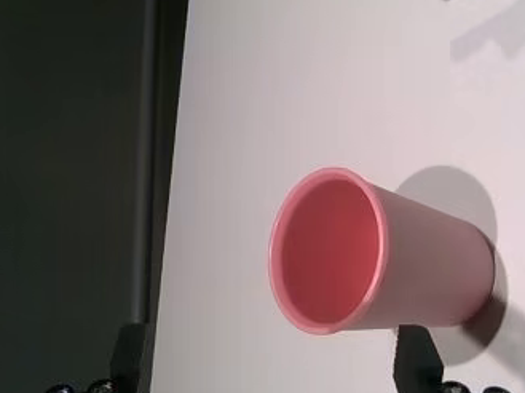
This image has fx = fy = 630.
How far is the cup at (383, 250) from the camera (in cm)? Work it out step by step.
Actual size ≈ 9.9 cm
Endpoints: (270, 250), (492, 250)
Apparent size = 492 − 270 = 222 px
Distance = focal length × actual size / apparent size = 630 × 9.9 / 222 = 28.1 cm
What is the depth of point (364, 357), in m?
0.33
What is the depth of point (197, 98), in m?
0.54
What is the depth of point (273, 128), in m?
0.44
